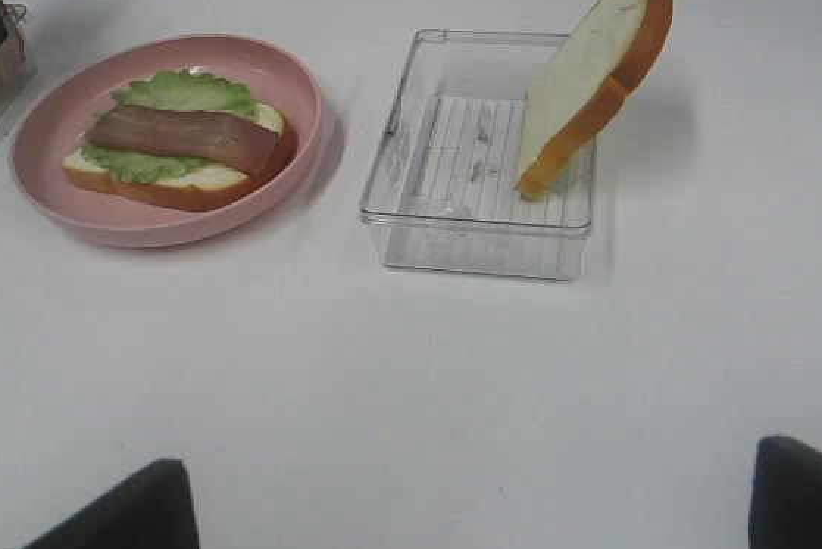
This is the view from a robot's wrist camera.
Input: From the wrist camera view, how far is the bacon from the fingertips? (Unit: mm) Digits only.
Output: 405
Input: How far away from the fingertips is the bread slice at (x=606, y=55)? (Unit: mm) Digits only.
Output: 354
